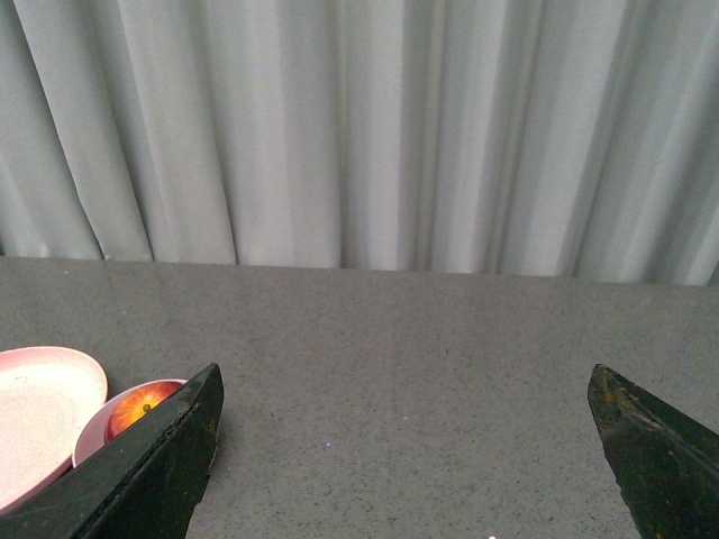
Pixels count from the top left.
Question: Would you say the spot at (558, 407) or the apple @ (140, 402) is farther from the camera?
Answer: The spot at (558, 407)

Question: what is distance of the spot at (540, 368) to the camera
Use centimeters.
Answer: 52.3 cm

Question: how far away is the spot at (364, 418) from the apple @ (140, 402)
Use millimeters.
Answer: 212 mm

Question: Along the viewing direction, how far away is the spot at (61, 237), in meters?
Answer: 0.739 m

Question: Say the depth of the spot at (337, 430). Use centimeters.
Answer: 44.7 cm

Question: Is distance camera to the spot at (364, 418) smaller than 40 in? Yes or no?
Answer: Yes

